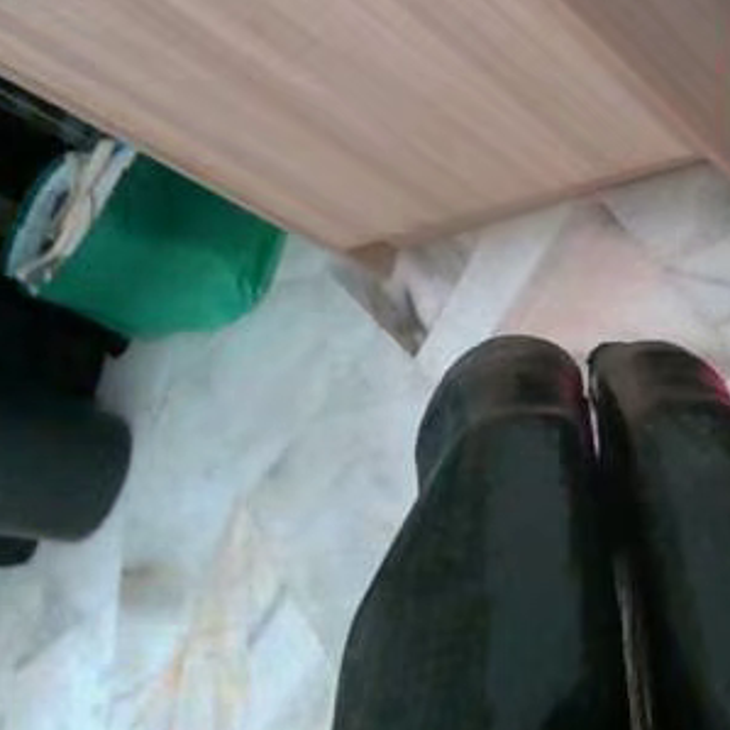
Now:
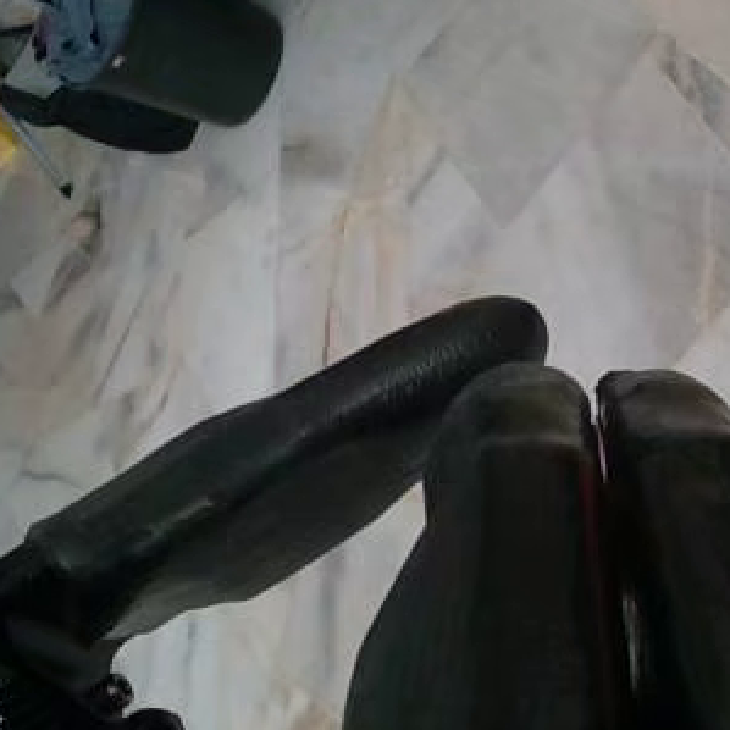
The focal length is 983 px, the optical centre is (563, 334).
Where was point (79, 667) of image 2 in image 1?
moved
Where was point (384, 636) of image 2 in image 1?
on the gripper
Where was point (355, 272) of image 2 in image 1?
[189, 727]
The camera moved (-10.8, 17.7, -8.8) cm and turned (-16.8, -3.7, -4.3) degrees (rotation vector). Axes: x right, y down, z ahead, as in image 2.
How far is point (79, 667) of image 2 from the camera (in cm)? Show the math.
In image 1: it moved, so can't triangulate
Depth by eye ≈ 12.2 cm
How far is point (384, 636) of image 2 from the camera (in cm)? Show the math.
In image 1: it moves with the camera, so can't triangulate
Depth by eye ≈ 6.7 cm
